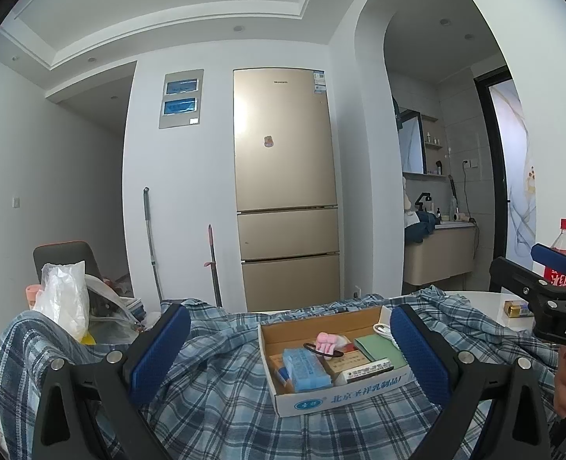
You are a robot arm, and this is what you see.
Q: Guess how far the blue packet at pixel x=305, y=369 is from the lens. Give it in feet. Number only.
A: 0.8
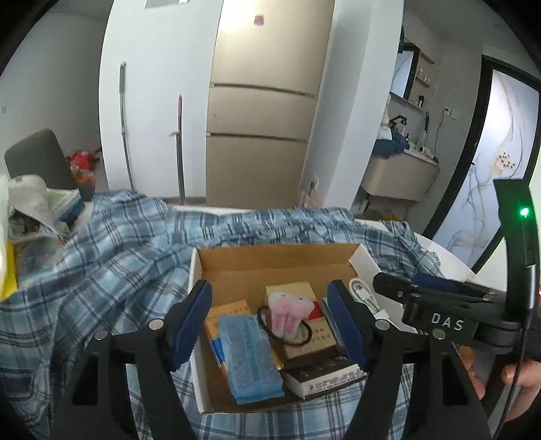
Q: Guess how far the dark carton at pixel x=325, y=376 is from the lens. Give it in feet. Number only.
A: 0.4
